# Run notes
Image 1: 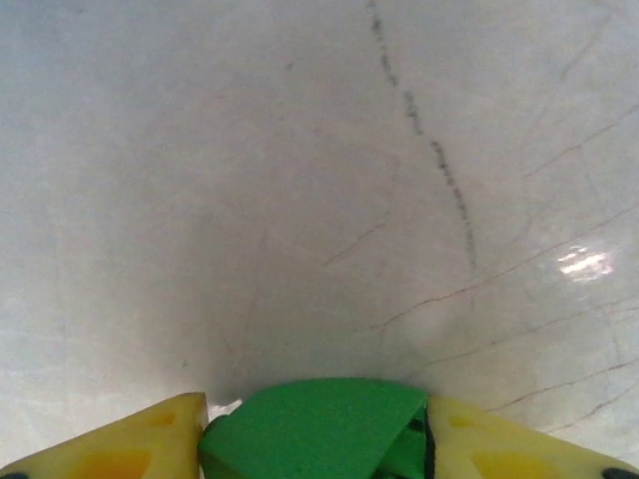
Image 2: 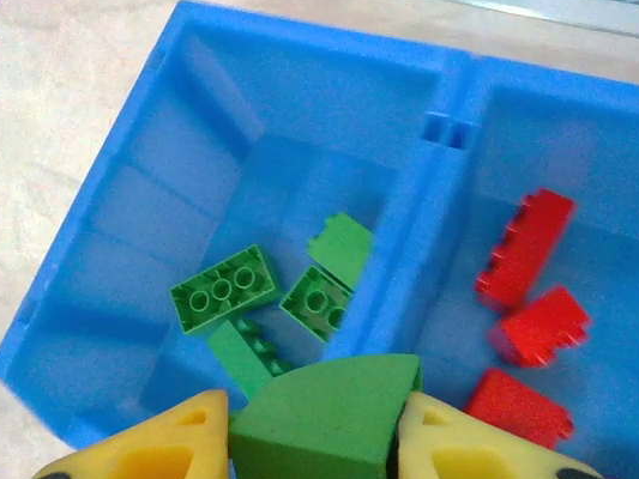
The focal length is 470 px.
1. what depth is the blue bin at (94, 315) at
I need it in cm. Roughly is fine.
approx. 24 cm
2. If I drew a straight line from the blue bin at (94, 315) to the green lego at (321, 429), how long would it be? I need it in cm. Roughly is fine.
approx. 20 cm
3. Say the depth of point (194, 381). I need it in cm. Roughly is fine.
approx. 30 cm
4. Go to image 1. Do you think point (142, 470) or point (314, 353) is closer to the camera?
point (142, 470)
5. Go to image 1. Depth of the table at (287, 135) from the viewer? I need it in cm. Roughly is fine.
approx. 7 cm
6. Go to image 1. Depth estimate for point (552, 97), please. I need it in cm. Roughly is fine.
approx. 7 cm
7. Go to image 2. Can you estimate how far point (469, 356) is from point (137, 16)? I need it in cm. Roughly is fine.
approx. 38 cm
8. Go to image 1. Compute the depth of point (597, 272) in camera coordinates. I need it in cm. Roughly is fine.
approx. 8 cm
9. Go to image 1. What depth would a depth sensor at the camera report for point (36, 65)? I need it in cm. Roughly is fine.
approx. 7 cm
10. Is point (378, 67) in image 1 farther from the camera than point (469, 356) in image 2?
no
